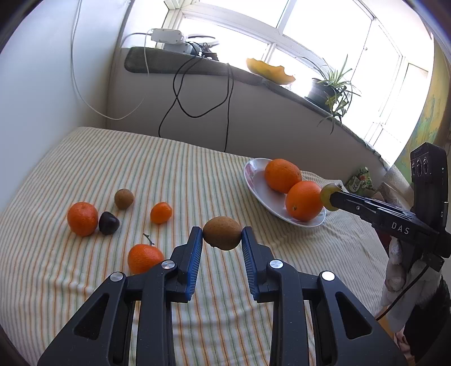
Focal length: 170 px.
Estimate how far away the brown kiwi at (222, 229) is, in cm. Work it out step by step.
Actual size ≈ 2.3 cm
Endpoints: (217, 247), (227, 216)
Size in the image = √((227 − 217)² + (247 − 216)²) = 33 px
Distance = focal length × actual size ÷ size in the image = 170 × 2.3 ÷ 33 = 11.8 cm
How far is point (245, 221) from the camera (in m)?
0.248
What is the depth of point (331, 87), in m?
0.450
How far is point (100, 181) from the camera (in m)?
0.207
